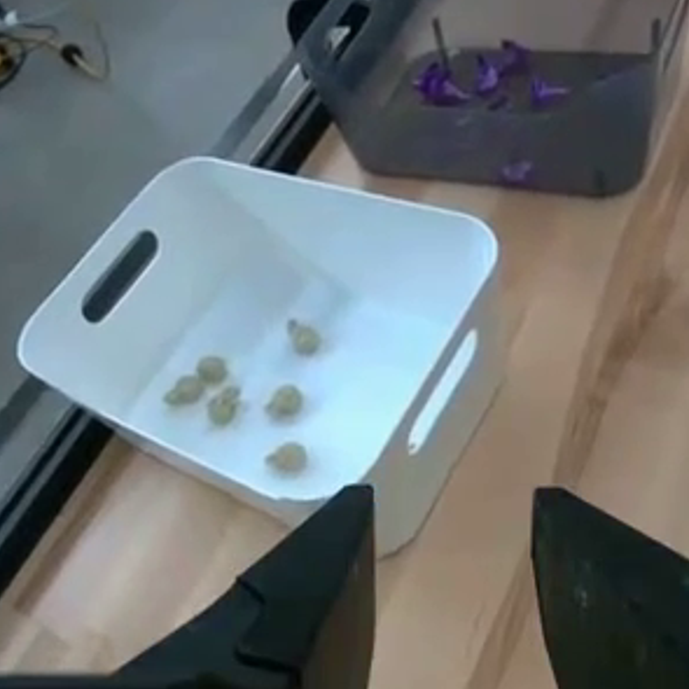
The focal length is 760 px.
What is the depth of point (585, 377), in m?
0.350
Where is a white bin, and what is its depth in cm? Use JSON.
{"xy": [265, 248], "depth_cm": 41.1}
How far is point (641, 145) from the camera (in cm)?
38.4
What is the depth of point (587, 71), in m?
0.462
